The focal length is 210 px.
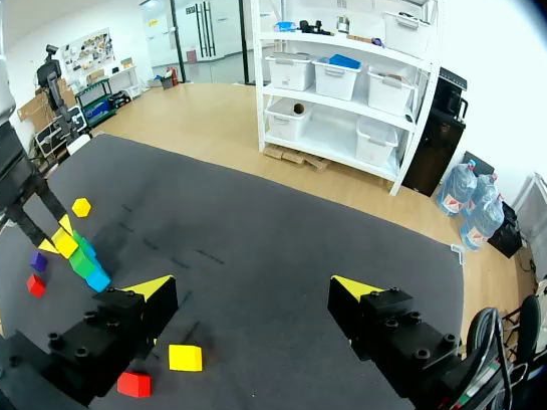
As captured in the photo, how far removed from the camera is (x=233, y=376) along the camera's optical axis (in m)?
0.178

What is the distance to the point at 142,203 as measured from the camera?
1.160 ft

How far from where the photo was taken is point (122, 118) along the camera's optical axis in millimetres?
2567

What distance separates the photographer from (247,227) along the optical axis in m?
0.323

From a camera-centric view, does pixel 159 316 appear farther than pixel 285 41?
No

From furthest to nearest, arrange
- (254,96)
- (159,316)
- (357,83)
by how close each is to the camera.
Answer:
(254,96), (357,83), (159,316)

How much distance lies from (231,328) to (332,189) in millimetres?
1356

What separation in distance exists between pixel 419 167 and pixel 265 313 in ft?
5.322

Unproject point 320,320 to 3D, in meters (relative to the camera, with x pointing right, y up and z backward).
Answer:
(0.060, -0.141, -0.229)

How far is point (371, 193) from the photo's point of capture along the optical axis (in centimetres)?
143.9

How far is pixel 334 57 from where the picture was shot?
1142 mm

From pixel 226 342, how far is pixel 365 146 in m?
1.433

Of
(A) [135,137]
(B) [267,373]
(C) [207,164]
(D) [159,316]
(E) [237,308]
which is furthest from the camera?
(A) [135,137]

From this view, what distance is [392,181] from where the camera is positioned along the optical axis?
1.514 m

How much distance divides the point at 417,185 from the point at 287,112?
1180 mm

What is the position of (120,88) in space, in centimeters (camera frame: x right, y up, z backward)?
(-305.6, 238.7, -299.3)

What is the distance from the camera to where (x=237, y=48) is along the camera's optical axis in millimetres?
2790

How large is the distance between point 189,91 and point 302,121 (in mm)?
2661

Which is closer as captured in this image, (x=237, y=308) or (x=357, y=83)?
(x=237, y=308)

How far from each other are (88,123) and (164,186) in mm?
3695

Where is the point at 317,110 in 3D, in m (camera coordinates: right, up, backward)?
(0.417, 0.872, -1.791)

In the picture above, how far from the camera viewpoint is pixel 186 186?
38.5 centimetres

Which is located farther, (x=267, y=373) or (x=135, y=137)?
(x=135, y=137)
